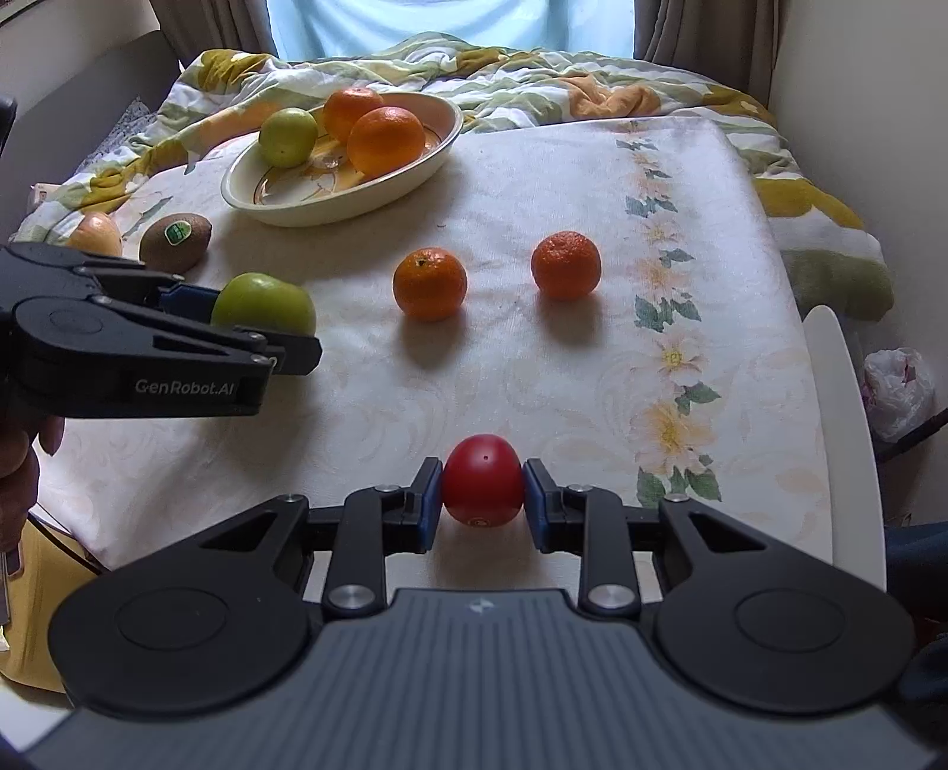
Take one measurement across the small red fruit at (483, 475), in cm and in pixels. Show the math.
Real size ~ 2.9 cm
Edge pixels: (483, 433), (483, 527)
Size in the image = 527 - 433 = 94 px
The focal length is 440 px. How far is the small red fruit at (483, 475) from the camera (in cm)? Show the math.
Distance from the camera = focal length * real size / size in the image = 440 * 2.9 / 94 = 13.6 cm
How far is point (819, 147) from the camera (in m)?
0.71
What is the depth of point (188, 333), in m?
0.12
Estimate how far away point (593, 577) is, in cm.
6.3
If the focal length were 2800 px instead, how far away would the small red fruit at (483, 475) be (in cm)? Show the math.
Distance from the camera = focal length * real size / size in the image = 2800 * 2.9 / 94 = 86.4 cm
